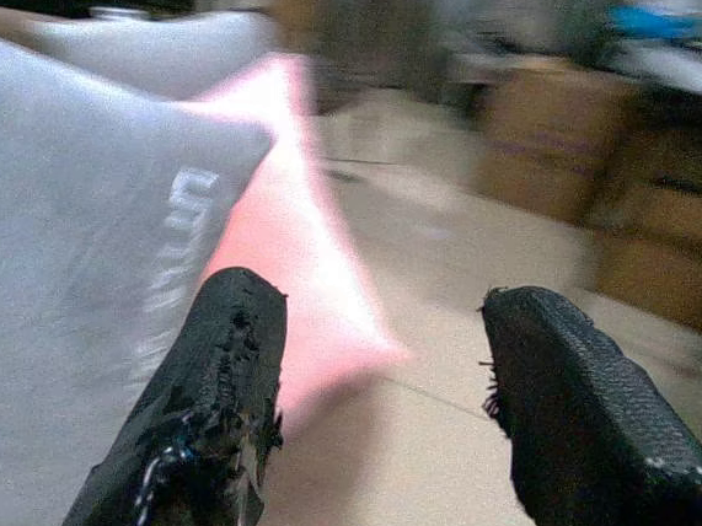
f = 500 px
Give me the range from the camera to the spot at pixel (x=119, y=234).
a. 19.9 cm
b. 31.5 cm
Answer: b
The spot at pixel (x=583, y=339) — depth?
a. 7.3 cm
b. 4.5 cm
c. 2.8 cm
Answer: a
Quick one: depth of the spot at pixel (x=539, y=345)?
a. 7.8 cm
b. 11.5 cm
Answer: a
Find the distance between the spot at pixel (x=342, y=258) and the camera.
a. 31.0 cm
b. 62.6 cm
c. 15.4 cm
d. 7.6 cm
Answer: b
